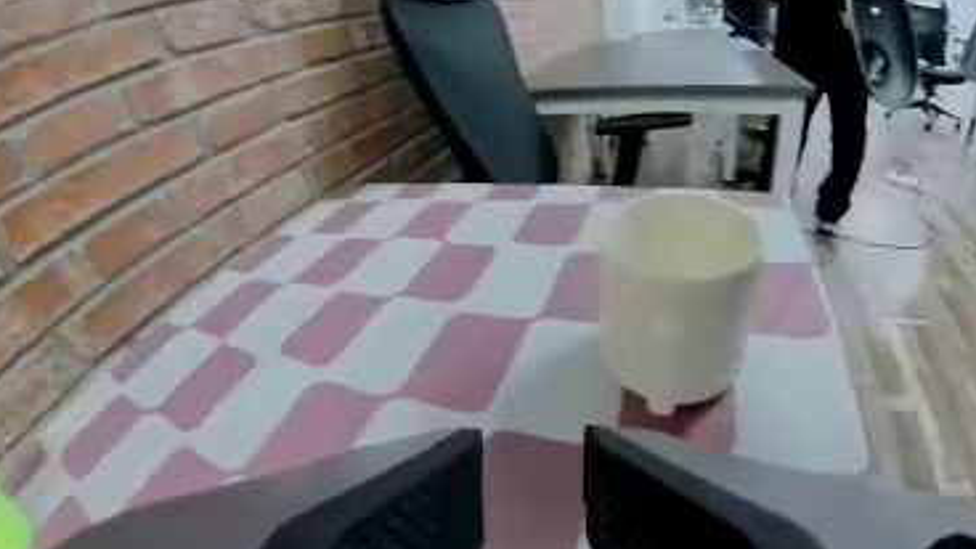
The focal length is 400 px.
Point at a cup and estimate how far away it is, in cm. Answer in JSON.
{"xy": [674, 338], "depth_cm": 18.2}
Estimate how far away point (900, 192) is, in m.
1.845
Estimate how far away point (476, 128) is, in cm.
60.9
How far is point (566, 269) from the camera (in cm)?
34.1
